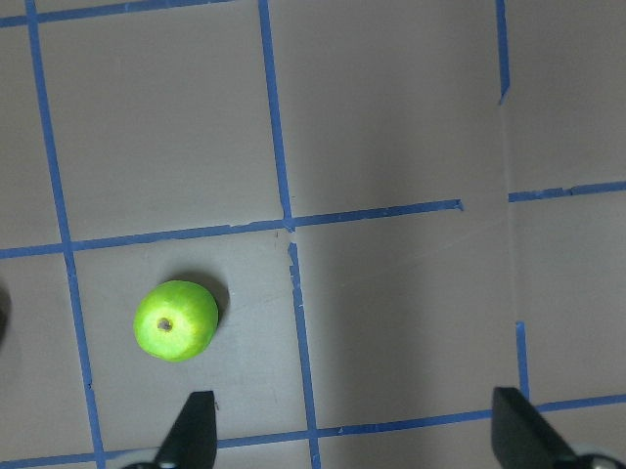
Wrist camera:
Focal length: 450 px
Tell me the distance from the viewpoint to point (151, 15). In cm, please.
about 46.4 centimetres

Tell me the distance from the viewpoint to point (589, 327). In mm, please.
about 498 millimetres

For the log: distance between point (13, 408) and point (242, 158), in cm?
about 37.7 centimetres

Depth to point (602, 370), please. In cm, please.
about 50.3 centimetres

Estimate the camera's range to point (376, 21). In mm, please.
about 467 millimetres

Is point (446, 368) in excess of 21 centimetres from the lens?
yes

